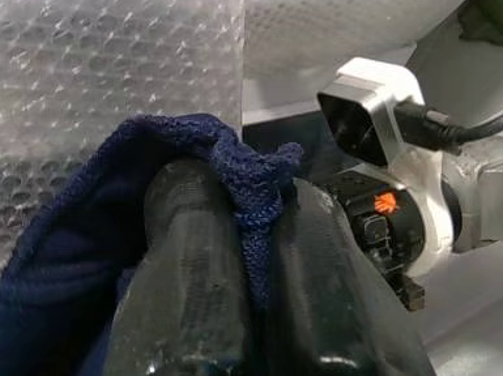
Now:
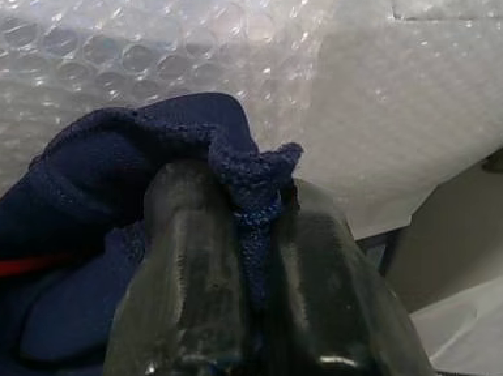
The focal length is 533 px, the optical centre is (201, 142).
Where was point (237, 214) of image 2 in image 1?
on the gripper
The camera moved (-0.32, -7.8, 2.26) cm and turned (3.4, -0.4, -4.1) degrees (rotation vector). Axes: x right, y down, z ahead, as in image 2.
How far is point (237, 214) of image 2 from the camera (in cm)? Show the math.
In image 1: it moves with the camera, so can't triangulate
Depth ≈ 7.3 cm
